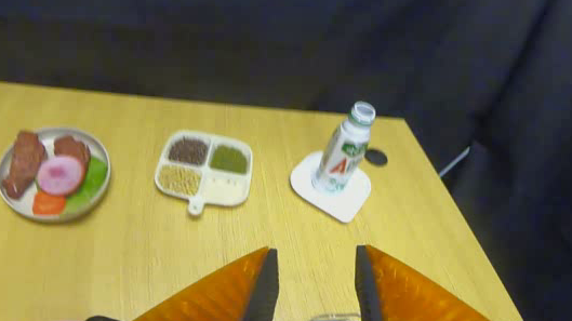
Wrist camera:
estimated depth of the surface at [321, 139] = 77.7 cm
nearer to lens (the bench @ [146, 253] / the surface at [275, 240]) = the bench @ [146, 253]
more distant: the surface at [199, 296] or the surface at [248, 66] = the surface at [248, 66]
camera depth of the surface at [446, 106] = 83.2 cm
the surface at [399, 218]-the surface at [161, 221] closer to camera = the surface at [161, 221]
